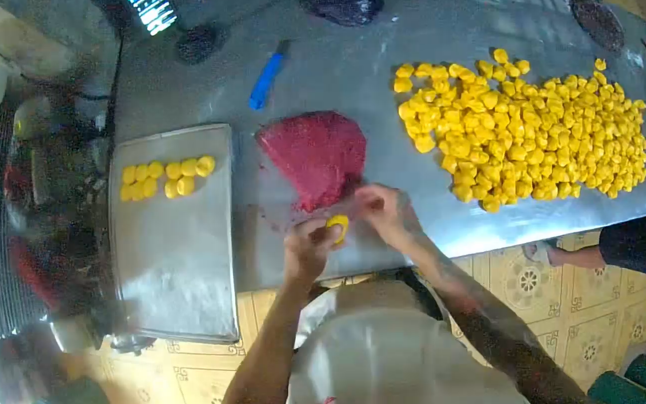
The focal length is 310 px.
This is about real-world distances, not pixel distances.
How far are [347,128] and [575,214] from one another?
1.893 ft

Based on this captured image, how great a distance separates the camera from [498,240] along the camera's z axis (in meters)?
0.59

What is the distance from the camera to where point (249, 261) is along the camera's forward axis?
1.981 feet

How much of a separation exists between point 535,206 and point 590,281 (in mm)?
1266

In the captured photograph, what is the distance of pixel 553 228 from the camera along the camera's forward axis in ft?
1.86

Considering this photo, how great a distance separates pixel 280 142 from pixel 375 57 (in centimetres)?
27.0

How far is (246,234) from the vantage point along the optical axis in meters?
0.61

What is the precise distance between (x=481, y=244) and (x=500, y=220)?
0.223ft

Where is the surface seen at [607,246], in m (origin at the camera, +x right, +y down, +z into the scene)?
(1.070, 0.132, 0.786)

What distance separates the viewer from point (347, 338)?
36.7cm

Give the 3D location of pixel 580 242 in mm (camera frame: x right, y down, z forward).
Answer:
(1394, 179, 1231)

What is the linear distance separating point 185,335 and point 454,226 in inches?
25.42

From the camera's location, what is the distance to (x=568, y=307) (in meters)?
1.20

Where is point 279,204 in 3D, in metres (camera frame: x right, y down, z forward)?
(-0.085, 0.004, 0.590)

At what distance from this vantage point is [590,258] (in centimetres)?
122.1

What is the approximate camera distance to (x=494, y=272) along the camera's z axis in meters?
1.29

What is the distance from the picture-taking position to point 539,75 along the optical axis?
0.55m

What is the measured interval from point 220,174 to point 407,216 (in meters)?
0.37
